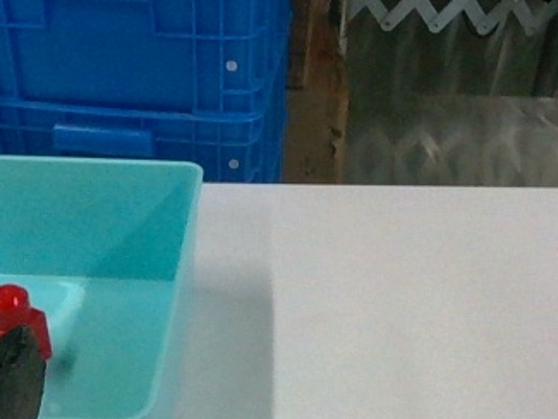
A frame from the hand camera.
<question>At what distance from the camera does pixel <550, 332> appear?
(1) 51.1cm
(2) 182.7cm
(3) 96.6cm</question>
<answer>1</answer>
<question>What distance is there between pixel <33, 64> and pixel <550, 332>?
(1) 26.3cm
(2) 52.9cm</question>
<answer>2</answer>
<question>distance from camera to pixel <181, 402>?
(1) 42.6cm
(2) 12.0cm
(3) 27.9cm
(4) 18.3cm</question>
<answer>1</answer>
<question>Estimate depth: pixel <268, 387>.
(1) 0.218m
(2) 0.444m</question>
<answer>2</answer>
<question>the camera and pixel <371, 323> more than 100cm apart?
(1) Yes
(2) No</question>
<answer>2</answer>
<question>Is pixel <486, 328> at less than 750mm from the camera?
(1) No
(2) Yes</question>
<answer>2</answer>
